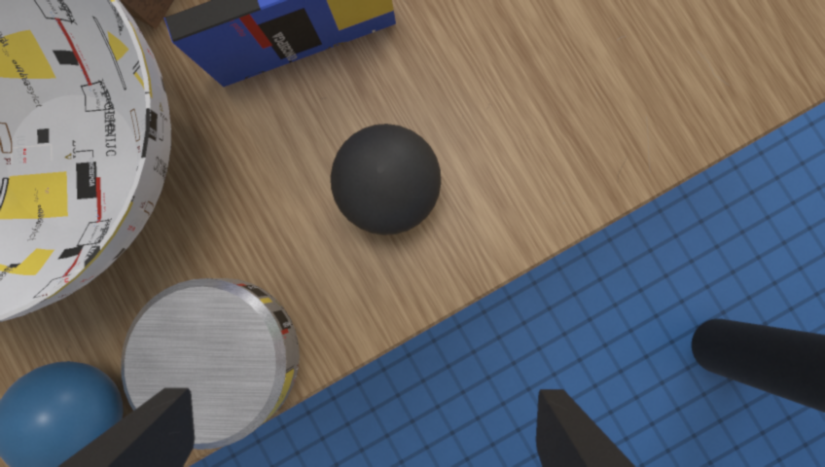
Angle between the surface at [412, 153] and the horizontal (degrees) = 37 degrees
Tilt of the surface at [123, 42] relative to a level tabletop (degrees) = 57 degrees
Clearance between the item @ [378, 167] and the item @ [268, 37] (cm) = 6.0 cm
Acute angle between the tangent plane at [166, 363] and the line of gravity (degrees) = 90 degrees
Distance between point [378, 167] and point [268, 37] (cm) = 9.5 cm
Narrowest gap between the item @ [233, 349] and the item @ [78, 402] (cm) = 0.9 cm
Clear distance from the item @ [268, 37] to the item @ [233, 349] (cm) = 11.0 cm
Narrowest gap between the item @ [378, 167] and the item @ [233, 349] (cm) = 6.0 cm
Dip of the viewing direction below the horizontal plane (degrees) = 85 degrees
